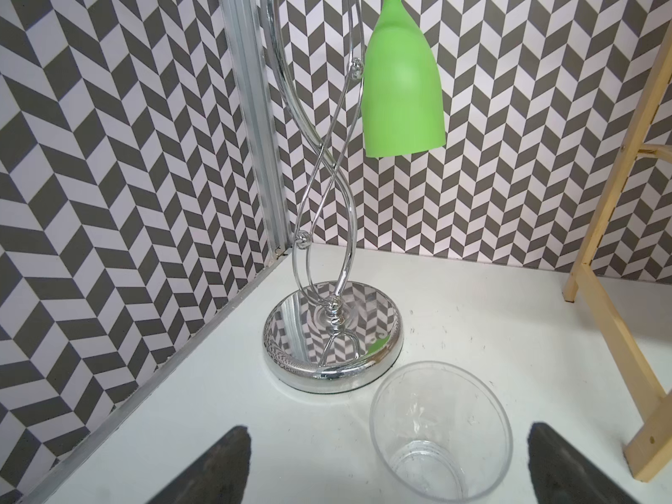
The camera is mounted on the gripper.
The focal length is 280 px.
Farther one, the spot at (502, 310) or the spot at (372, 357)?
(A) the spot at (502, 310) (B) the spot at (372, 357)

A

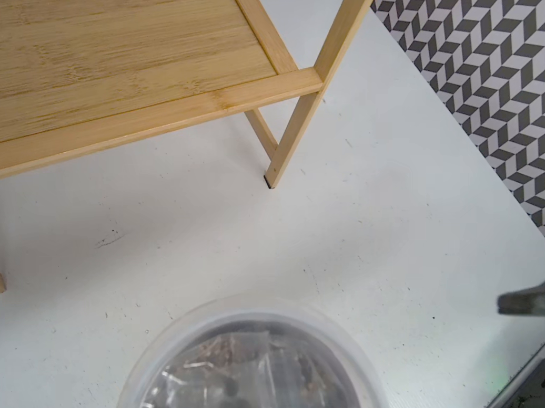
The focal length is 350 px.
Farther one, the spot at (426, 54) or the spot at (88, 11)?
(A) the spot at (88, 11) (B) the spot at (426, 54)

B

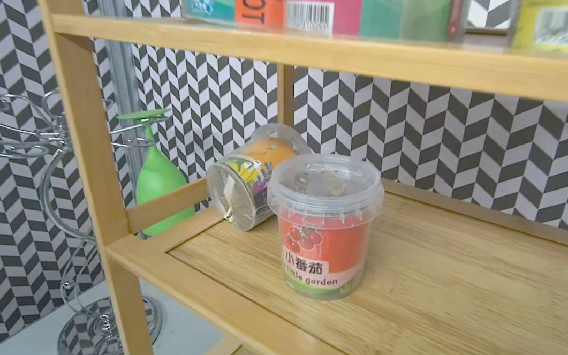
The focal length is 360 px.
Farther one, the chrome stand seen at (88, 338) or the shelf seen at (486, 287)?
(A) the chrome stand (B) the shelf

A

